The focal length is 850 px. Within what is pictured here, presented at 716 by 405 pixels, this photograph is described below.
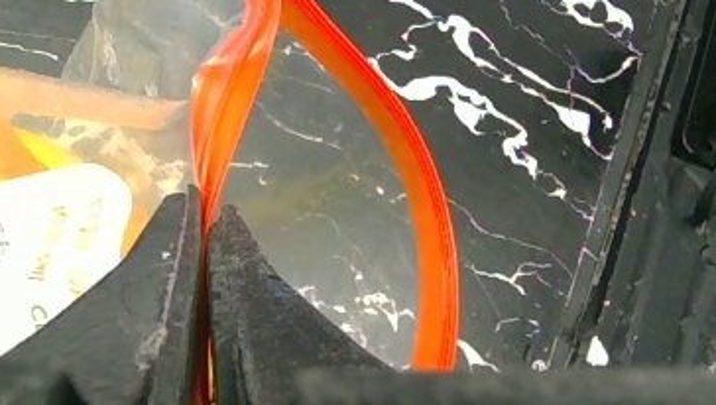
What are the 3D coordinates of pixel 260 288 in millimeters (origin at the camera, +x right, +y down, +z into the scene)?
(-12, 10, 104)

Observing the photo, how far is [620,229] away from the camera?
0.46m

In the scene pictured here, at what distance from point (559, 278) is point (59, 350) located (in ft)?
1.22

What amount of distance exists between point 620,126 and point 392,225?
15.1 cm

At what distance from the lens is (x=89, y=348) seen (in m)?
0.08

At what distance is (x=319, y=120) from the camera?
1.366ft

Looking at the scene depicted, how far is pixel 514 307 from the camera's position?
1.375 feet

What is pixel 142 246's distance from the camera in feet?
0.39

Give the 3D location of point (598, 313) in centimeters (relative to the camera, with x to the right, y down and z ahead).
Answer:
(11.2, 5.1, 43.5)

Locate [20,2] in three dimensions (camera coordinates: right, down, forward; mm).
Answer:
(-160, -94, 379)

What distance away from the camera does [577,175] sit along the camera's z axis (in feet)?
1.51

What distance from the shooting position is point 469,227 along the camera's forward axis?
42.5cm

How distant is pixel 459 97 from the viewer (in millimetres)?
450

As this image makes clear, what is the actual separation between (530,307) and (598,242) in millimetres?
55

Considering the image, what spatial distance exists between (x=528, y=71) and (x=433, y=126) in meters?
0.07

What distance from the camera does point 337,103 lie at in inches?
16.63

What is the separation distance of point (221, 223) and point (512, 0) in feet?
1.28

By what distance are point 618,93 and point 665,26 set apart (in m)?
0.06
